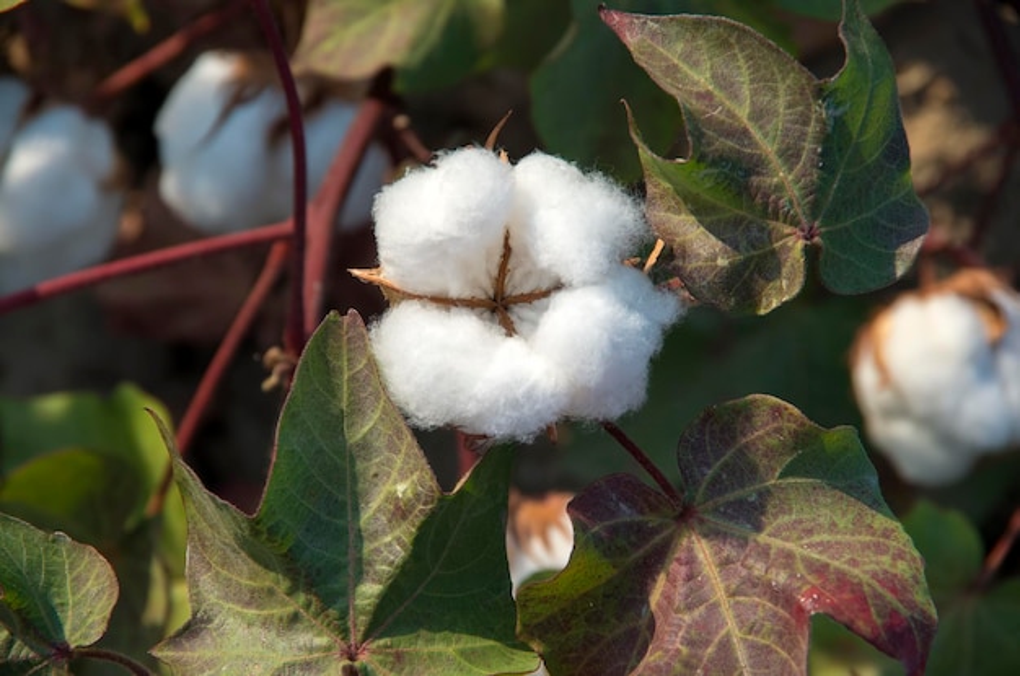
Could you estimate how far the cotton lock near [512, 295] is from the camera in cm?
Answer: 42.0
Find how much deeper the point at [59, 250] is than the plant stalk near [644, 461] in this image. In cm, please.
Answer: 19.6
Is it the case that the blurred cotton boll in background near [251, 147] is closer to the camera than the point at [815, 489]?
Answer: no
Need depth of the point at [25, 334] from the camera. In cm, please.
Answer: 72.0
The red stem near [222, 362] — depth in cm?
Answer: 60.6
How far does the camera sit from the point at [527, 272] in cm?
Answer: 42.1
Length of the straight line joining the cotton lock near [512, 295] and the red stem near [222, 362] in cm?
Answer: 20.9
